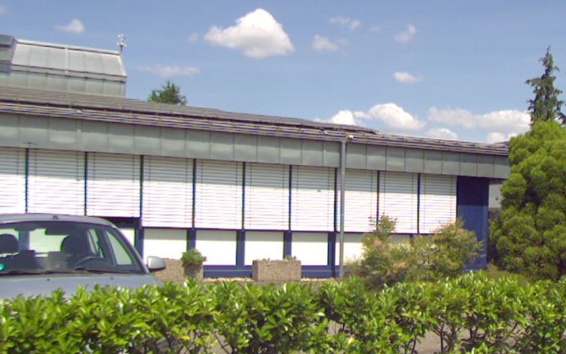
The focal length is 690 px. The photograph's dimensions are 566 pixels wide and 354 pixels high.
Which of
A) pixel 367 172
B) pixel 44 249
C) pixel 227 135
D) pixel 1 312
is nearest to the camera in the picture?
pixel 1 312

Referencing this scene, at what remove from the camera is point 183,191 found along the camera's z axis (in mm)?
15427

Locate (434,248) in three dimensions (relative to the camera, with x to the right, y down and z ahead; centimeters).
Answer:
(321, 144, 1434)

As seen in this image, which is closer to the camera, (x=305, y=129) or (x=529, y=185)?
(x=529, y=185)

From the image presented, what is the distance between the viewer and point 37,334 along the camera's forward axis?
4171 mm

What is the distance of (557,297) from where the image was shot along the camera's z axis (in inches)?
272

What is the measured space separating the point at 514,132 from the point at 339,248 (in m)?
4.90

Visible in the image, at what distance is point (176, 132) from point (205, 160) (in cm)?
93

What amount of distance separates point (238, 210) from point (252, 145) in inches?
56.9

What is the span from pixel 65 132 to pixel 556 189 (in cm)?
1008

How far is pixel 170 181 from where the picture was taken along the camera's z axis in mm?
15321

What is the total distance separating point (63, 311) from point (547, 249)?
38.1 feet

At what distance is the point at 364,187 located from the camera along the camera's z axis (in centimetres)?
1676

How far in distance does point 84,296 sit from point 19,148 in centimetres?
1091

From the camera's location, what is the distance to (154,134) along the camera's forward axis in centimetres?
1493

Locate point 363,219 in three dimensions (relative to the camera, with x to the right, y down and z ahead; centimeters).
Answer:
(200, 99, 1671)

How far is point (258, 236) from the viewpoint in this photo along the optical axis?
52.6 ft

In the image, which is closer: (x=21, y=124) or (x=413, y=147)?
(x=21, y=124)

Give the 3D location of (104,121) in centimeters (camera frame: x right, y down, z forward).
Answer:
(-359, -106, 1466)

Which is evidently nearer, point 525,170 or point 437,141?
point 525,170

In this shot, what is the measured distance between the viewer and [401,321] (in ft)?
19.4

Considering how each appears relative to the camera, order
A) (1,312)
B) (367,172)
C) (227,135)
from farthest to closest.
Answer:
(367,172), (227,135), (1,312)

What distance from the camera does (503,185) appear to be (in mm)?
14946
